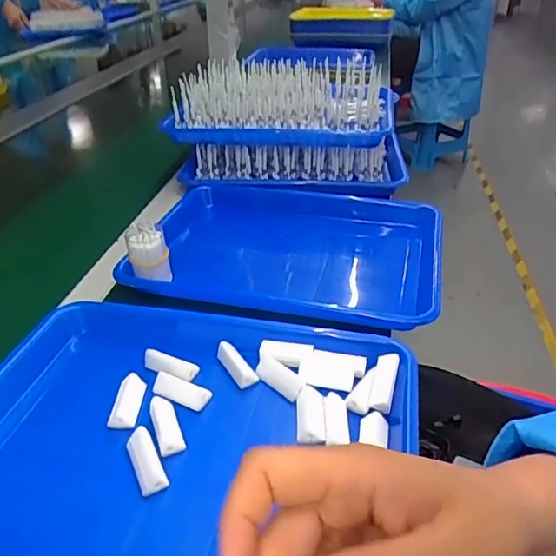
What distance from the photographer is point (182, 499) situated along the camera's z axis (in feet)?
1.130

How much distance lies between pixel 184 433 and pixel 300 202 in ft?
1.288

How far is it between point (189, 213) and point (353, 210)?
22.7 cm

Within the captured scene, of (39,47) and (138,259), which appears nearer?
(138,259)

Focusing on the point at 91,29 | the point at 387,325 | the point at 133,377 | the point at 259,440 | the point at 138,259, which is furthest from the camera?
the point at 91,29

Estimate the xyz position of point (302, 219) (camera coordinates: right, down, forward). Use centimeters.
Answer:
(3.4, -8.0, 70.1)

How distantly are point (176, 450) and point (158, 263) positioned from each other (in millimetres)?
219

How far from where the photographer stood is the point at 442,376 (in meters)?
0.750

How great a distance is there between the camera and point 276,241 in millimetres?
729

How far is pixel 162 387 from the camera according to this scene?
424 millimetres

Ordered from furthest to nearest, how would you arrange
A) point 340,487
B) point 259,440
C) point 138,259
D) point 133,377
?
point 138,259 → point 133,377 → point 259,440 → point 340,487

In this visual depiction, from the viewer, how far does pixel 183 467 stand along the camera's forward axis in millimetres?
364

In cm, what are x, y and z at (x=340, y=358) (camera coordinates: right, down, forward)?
(5.4, 6.9, 44.3)

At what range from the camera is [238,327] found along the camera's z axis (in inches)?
18.41

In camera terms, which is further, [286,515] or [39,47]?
[39,47]

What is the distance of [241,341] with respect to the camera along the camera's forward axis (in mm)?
467

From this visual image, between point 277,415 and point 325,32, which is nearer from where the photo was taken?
point 277,415

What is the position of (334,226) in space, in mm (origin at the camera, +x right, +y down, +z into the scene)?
(75, -70, 694)

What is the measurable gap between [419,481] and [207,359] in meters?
0.296

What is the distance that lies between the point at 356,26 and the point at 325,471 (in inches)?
74.97

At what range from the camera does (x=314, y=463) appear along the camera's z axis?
19.1 cm

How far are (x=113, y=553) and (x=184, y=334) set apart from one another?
0.199 m

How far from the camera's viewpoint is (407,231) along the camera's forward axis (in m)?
0.666
